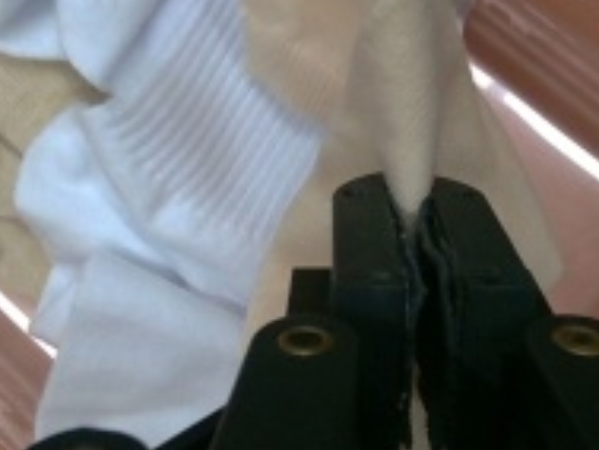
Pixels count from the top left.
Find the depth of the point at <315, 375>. 7 centimetres
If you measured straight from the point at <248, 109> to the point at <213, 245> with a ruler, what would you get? 3 centimetres
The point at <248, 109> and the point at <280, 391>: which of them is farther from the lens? the point at <248, 109>
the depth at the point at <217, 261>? 16 centimetres
